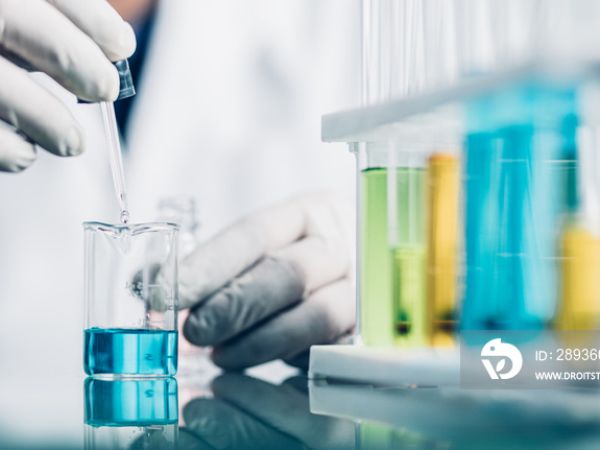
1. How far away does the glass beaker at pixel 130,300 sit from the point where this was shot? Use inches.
21.0 inches
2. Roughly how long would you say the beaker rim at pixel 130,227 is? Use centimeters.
4.1 centimeters
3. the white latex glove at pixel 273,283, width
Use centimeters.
7.7 centimeters
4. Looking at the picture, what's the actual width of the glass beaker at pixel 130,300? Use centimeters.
4.0 centimeters
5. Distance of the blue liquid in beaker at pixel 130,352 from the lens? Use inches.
20.3 inches
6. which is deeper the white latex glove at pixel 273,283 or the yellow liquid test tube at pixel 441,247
The white latex glove
